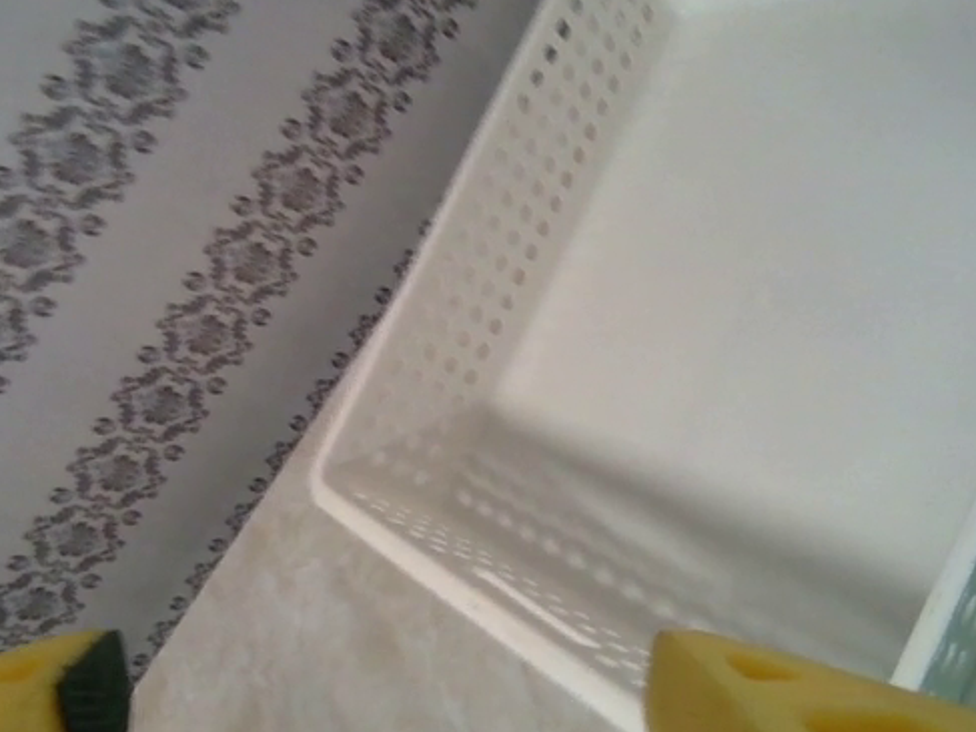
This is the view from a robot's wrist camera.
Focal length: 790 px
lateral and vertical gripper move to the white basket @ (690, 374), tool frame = 13.7 cm right, 7.9 cm down
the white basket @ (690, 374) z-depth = 34.7 cm
